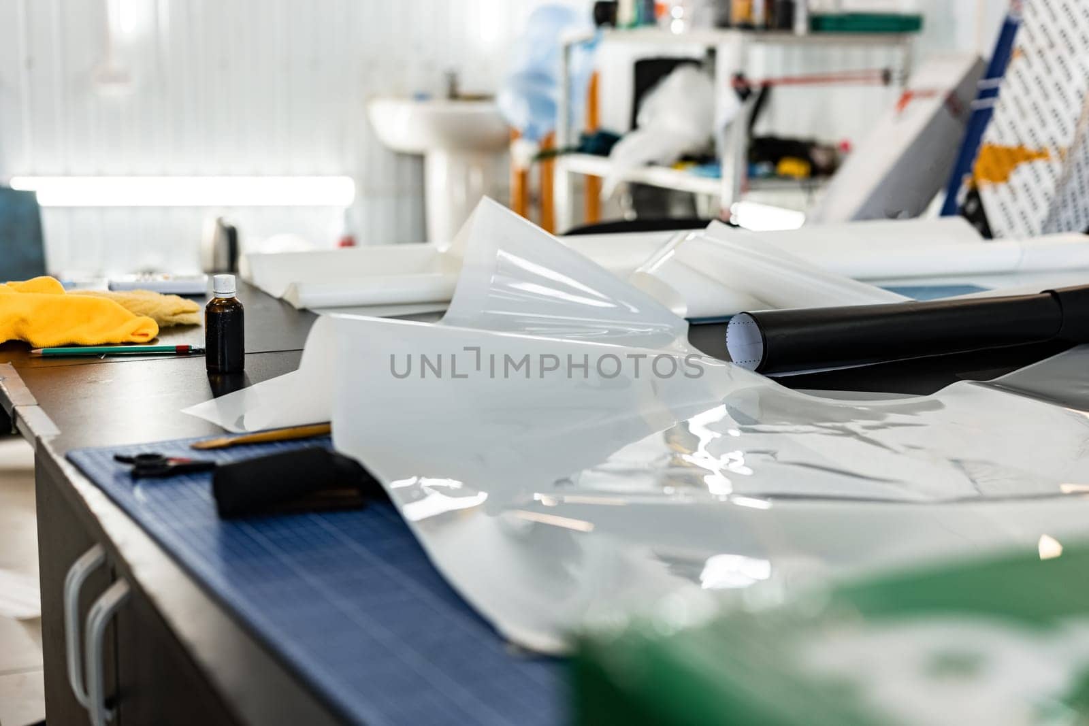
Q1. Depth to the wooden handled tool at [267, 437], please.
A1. Around 153.2 cm

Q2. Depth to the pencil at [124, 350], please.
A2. Around 186.3 cm

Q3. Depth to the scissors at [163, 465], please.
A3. Around 145.7 cm

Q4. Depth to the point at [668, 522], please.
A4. Around 132.7 cm

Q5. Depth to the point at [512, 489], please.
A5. Around 138.2 cm

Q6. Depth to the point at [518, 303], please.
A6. Around 183.6 cm

